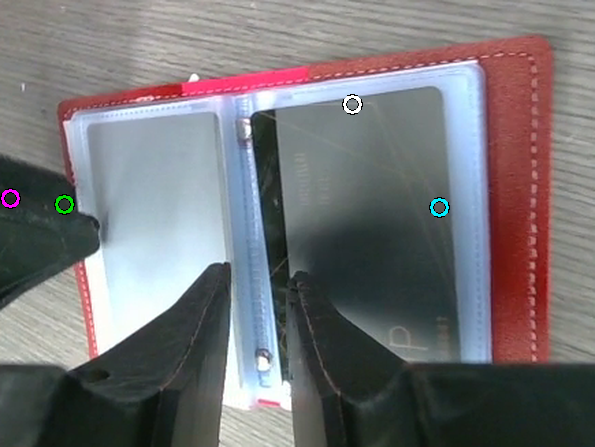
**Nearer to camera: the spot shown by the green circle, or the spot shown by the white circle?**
The spot shown by the white circle.

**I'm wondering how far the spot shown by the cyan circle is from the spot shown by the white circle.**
About 3 cm.

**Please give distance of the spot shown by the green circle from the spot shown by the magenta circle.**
About 4 cm.

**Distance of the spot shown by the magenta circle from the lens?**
About 15 cm.

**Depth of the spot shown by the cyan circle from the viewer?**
About 13 cm.

